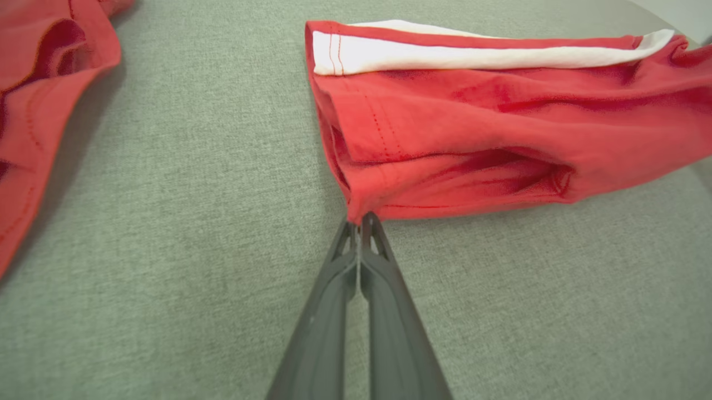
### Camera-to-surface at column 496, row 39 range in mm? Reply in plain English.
The camera sees the surface at column 496, row 39 at a depth of 174 mm.

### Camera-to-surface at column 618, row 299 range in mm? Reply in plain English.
The camera sees the surface at column 618, row 299 at a depth of 129 mm.

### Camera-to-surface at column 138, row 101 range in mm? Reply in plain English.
The camera sees the surface at column 138, row 101 at a depth of 133 mm.

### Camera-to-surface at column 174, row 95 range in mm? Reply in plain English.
The camera sees the surface at column 174, row 95 at a depth of 138 mm.

